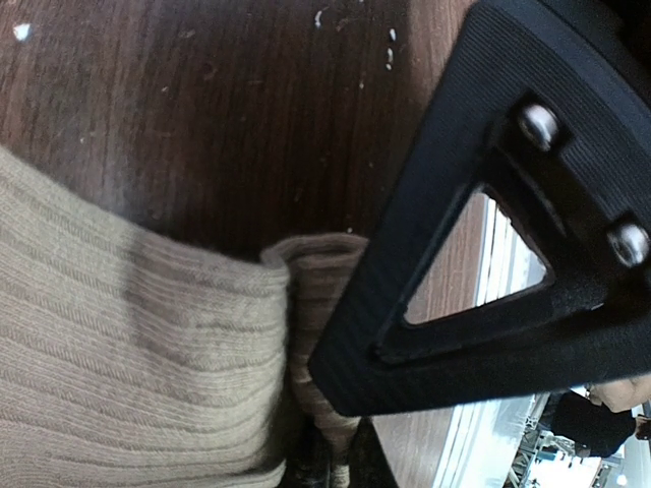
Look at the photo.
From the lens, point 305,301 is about 78 millimetres away.
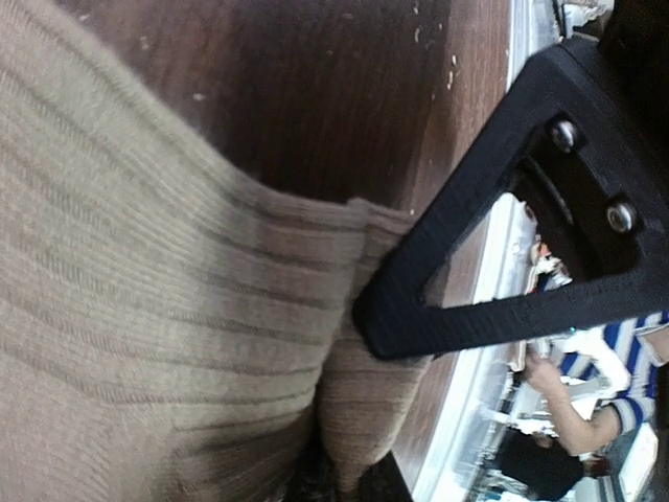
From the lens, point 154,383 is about 47 millimetres away.
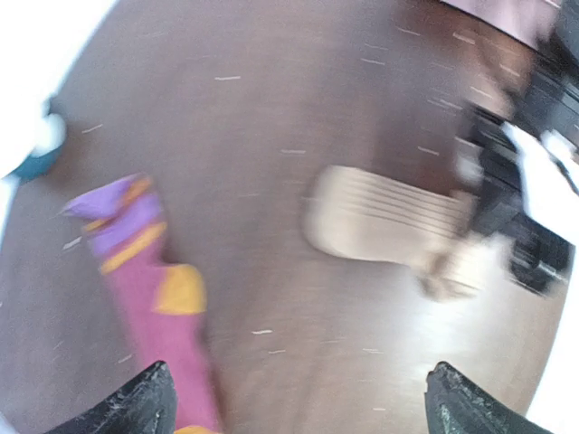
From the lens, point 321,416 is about 235 millimetres away.
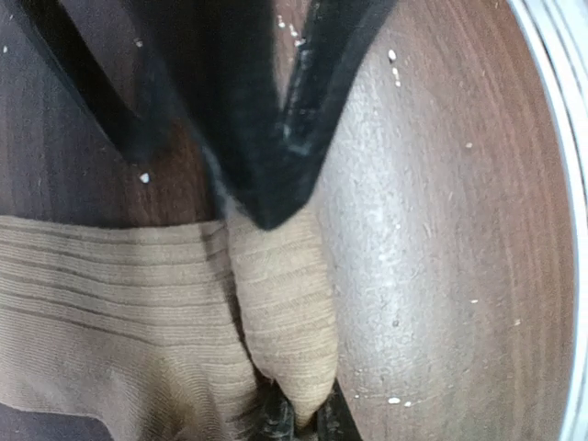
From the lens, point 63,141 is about 88 millimetres away.
